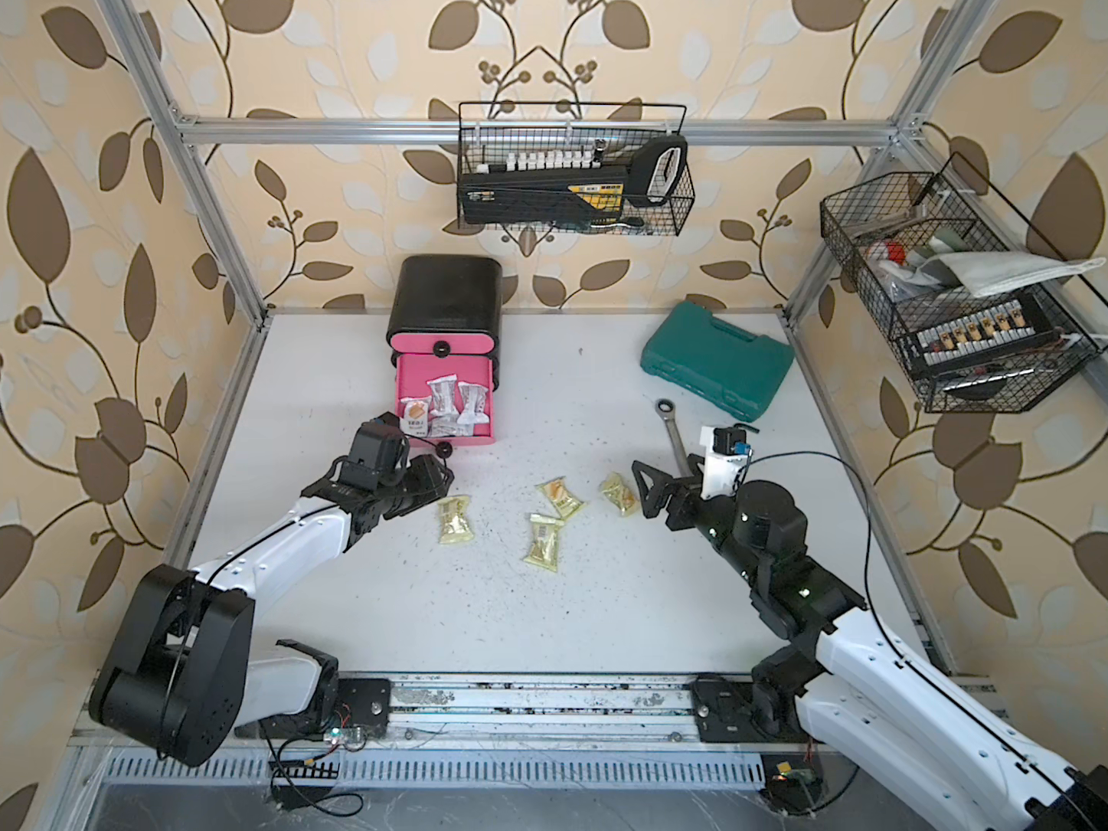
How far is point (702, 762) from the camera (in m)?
0.72
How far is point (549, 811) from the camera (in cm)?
69.0
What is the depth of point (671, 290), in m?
1.23
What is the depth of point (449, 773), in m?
0.71
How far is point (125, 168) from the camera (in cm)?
84.9
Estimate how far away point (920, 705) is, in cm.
48.5
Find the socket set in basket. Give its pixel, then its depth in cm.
(1022, 322), 65.9 cm
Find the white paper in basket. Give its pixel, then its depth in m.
(991, 272), 0.638 m
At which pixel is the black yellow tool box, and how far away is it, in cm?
(570, 194), 84.1 cm
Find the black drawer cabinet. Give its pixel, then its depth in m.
(454, 304), 1.013 m
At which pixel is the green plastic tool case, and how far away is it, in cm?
(740, 368), 109.2 cm
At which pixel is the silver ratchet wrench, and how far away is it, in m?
(665, 407), 1.066 m
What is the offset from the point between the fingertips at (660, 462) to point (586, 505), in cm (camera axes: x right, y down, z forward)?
-8.5, 9.3, 12.8
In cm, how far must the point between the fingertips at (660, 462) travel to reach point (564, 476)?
21.1
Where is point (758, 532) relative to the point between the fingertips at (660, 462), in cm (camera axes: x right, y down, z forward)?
4.4, 4.1, -20.3
